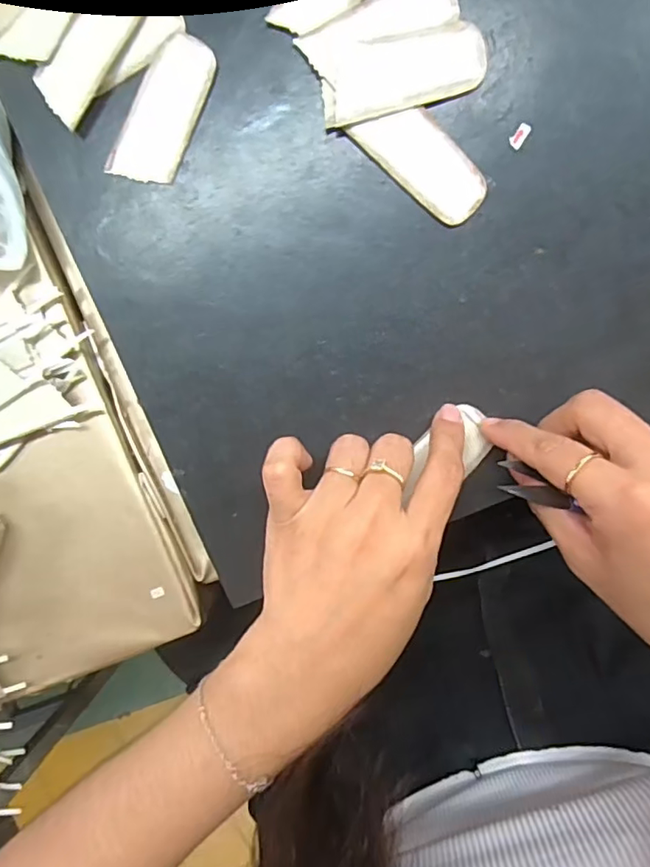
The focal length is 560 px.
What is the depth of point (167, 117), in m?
0.271
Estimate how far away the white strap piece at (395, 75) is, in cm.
26.3
